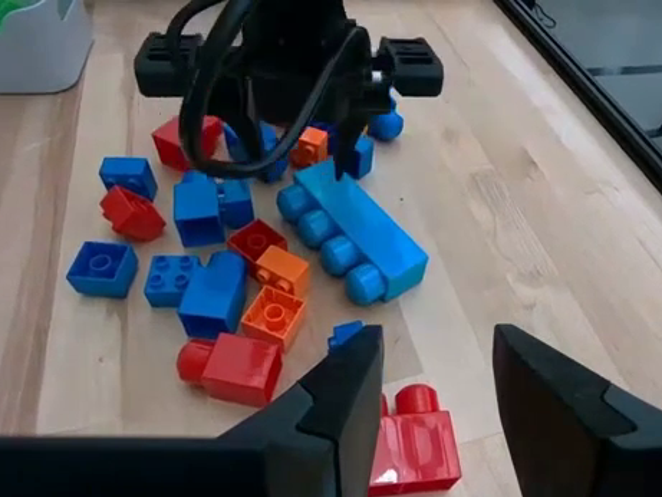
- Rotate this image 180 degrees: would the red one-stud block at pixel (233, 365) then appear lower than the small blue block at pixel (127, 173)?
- No
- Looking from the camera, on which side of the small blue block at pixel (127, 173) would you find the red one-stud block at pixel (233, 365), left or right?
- Right
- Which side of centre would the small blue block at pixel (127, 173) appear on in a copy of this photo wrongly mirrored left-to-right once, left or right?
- Right
